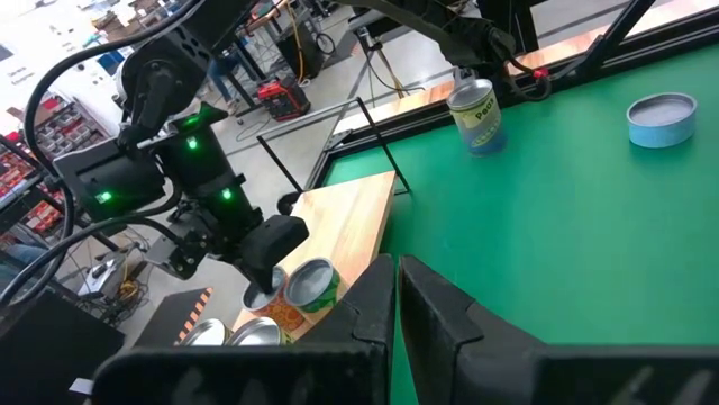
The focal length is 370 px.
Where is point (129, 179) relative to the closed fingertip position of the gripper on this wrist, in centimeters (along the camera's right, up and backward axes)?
(-21.4, 4.2, -20.7)

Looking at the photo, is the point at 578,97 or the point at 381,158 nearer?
the point at 578,97

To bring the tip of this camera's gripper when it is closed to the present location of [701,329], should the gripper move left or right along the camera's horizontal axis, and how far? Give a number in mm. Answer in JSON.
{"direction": "right", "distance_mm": 261}

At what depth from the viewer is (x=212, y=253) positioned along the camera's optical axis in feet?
1.199

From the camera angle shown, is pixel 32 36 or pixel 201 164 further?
pixel 32 36

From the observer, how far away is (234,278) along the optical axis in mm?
2257

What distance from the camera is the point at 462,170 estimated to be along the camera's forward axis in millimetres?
570

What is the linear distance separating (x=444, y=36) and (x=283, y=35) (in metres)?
4.350

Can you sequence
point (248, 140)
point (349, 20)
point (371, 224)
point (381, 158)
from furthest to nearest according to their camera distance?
point (248, 140) → point (349, 20) → point (381, 158) → point (371, 224)

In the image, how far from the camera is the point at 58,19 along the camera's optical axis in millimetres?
4698

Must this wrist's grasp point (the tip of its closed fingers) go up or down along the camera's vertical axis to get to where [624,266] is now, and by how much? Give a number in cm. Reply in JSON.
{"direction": "down", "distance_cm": 3.9}

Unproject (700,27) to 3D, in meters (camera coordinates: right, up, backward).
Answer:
(0.491, 0.259, -0.525)

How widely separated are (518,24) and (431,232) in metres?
0.735

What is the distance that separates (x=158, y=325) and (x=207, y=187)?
2314 millimetres

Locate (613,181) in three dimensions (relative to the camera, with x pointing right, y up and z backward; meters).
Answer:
(0.294, 0.028, -0.422)

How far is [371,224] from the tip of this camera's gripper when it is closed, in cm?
40.3

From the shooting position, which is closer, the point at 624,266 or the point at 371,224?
the point at 624,266

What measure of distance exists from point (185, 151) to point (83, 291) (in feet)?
10.753

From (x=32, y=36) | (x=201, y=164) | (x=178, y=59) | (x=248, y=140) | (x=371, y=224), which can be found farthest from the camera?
(x=32, y=36)

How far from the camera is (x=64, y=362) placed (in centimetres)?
200.1

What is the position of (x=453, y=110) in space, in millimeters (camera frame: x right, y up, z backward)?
(134, 140, -536)

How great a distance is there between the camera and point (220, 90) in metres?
4.666

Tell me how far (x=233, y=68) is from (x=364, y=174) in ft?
14.916

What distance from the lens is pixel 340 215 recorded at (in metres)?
0.564

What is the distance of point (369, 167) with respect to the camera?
708mm

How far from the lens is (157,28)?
30.8cm

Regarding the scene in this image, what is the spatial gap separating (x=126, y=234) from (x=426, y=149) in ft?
11.785
